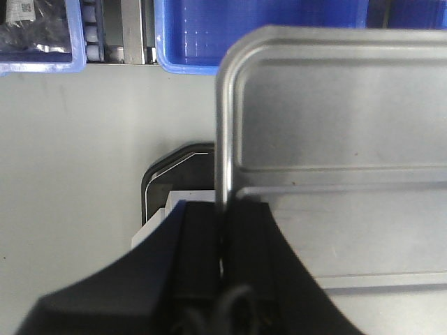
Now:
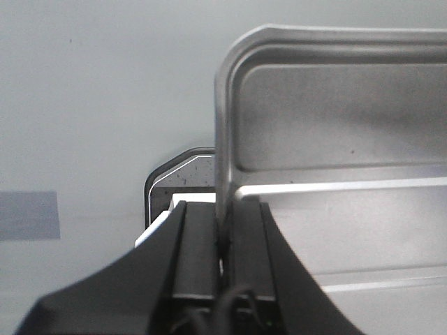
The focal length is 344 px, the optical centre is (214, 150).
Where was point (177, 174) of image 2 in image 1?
[174, 170]
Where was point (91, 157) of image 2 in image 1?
[89, 153]
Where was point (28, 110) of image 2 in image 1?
[27, 106]
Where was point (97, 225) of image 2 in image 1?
[93, 219]
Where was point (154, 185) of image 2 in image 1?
[151, 181]
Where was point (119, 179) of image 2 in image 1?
[115, 174]
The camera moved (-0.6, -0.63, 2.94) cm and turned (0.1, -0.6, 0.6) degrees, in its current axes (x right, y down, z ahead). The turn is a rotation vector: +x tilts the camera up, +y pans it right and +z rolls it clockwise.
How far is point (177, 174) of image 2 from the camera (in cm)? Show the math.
Same point in image 1: (174, 170)
Lens distortion: small
With the camera's turn undone = (174, 170) rotated by (-0.1, 0.6, -0.6) degrees = (178, 171)
Shift in y = 171 - 174 = -3 px, too small to triangulate
Depth ~ 93.8 cm
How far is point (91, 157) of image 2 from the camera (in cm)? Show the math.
Same point in image 1: (89, 153)
Lens distortion: small
With the camera's turn undone = (89, 153) rotated by (-0.1, 0.6, -0.6) degrees = (93, 155)
Shift in x = 93 - 91 = 2 px, too small to triangulate
Depth ~ 93.0 cm
